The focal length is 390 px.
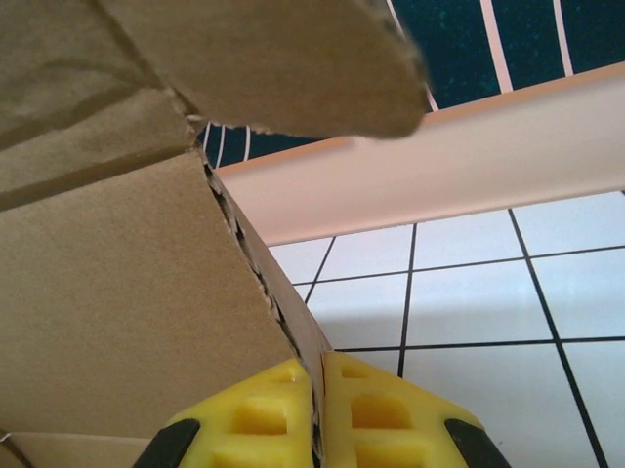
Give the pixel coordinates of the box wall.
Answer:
[117, 312]

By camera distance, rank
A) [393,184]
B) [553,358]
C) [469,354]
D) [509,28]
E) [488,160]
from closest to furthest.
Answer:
[553,358] → [469,354] → [509,28] → [488,160] → [393,184]

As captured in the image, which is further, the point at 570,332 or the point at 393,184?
the point at 393,184

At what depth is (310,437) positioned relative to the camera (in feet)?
0.194

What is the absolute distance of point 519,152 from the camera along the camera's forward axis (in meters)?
0.415

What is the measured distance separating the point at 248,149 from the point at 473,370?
37.8cm

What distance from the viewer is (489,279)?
12.62 inches

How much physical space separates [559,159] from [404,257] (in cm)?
19.8

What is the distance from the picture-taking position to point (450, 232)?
0.404m

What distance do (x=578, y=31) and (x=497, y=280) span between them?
0.249 m

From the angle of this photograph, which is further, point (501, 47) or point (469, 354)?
point (501, 47)

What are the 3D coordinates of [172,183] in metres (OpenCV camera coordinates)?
(-0.027, -0.011, 0.076)

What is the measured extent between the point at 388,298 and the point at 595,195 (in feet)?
0.780

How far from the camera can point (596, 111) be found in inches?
14.93

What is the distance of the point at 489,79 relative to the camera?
1.287 feet

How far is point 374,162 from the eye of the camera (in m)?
0.466

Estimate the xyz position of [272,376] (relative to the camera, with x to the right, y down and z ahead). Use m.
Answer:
(-0.008, 0.029, 0.079)

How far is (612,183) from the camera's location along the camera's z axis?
389mm
